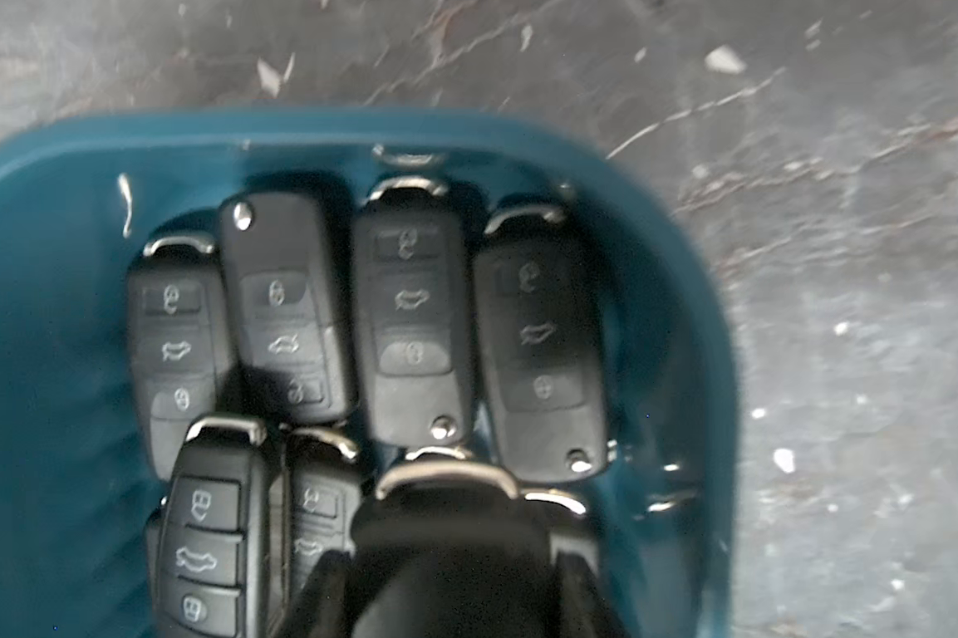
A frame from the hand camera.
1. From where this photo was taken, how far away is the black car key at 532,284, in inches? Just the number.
5.6
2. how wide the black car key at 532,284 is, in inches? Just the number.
1.2
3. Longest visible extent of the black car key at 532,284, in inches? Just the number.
2.7
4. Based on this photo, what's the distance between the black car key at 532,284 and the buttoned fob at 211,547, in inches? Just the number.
4.1
